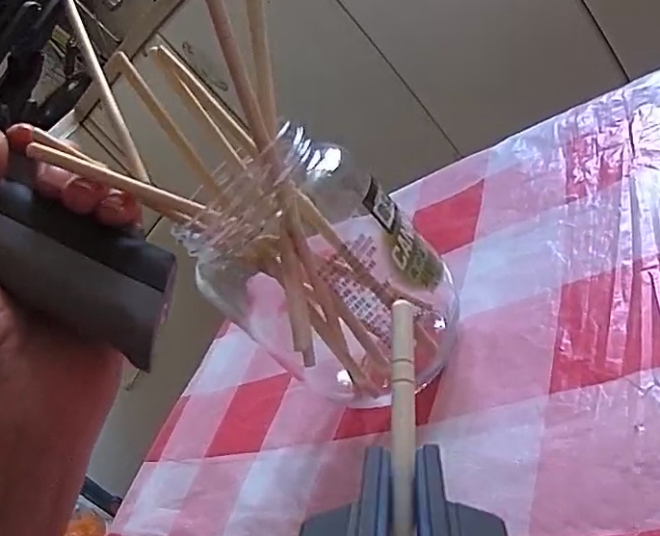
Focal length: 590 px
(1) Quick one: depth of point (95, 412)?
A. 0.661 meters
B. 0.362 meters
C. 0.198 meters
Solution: C.
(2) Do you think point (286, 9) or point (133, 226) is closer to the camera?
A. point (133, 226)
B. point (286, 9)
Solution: A.
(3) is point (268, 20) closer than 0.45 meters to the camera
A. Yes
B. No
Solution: B.
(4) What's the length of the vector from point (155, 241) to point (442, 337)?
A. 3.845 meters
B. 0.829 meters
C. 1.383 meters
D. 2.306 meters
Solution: C.
